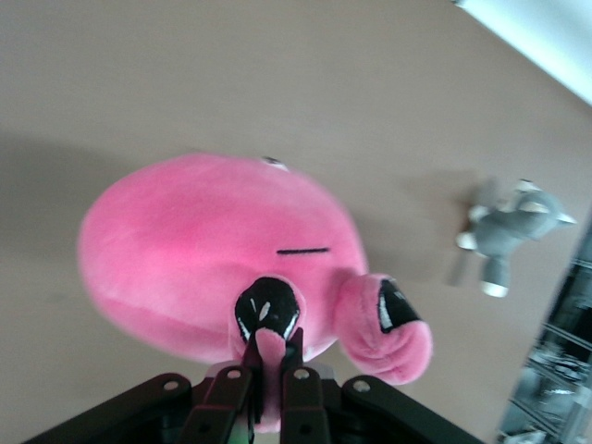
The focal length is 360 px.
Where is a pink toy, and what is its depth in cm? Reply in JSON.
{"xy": [208, 252], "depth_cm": 17.7}
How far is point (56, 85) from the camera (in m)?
0.458
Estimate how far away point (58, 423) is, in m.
0.571
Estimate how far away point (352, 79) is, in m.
0.636
